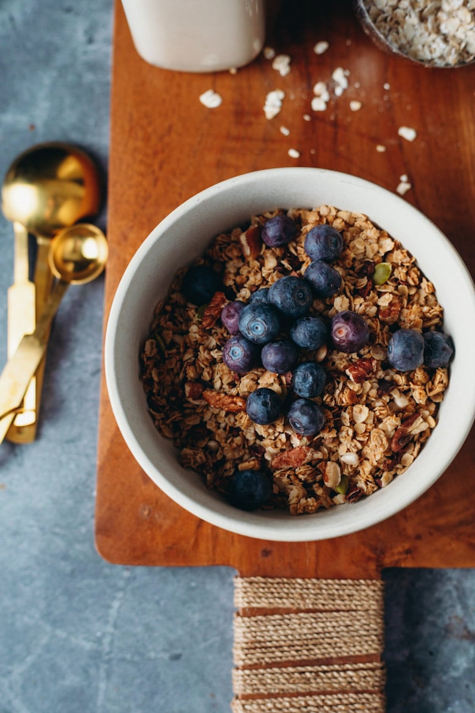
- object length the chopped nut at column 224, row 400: 1.6 cm
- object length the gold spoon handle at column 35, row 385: 9.9 cm
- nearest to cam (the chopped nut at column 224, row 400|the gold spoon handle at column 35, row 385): The chopped nut
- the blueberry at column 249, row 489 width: 1.6 cm
